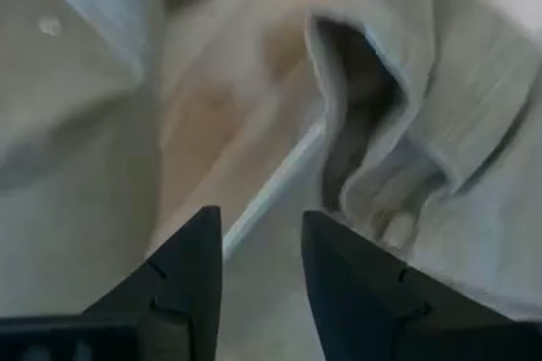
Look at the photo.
The distance between the lens and the cloth @ column 460, row 180 is 24.1 cm.
Relative to my fingers, the cloth @ column 460, row 180 is on my right.
